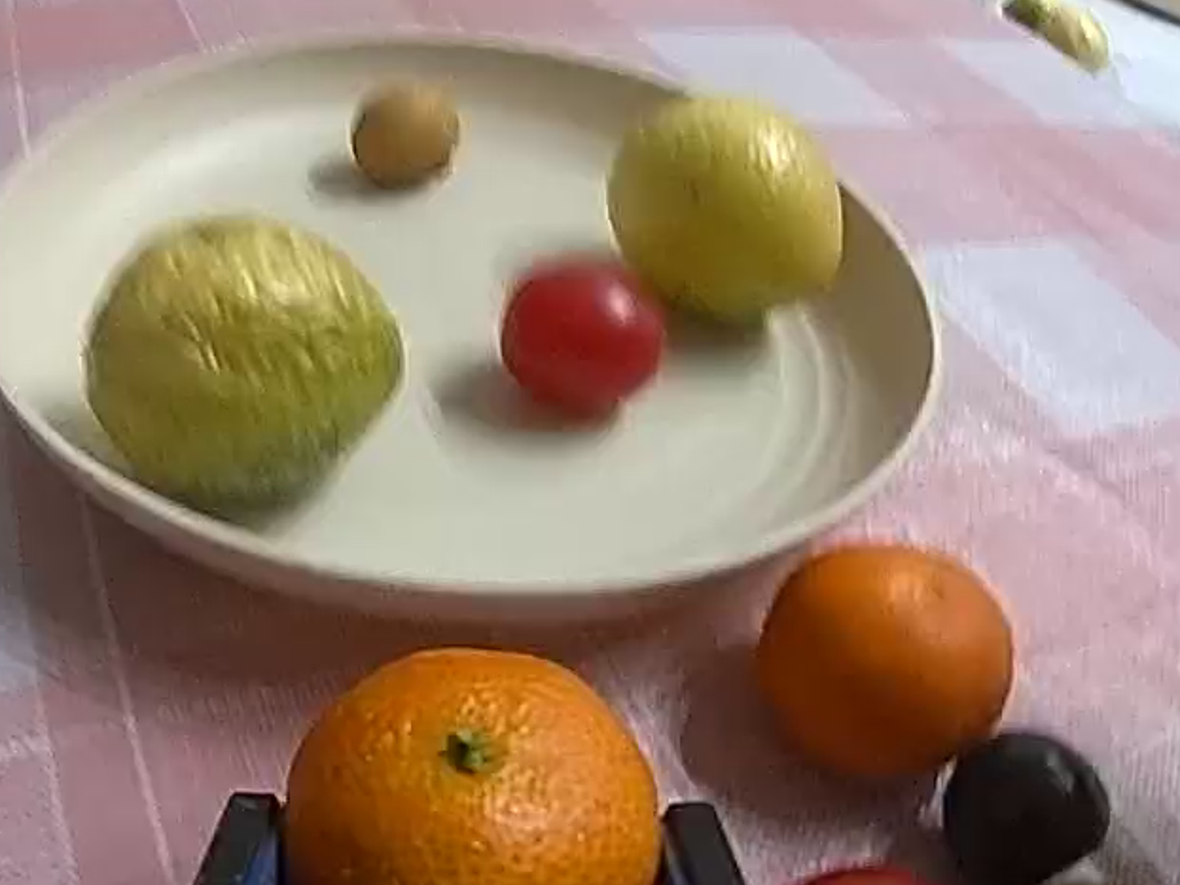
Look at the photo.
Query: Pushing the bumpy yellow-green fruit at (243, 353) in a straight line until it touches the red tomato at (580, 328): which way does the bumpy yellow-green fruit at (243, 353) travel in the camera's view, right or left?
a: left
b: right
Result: b
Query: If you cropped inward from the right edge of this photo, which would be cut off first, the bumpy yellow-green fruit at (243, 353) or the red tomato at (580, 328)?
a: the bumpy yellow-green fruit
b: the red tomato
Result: b
